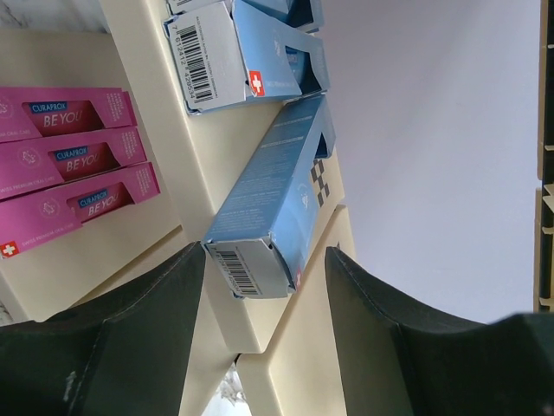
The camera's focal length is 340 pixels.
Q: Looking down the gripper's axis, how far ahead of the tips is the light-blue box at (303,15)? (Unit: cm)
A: 16.8 cm
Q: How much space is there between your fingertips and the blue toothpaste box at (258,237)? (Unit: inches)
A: 0.8 in
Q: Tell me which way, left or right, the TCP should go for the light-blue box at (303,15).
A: right
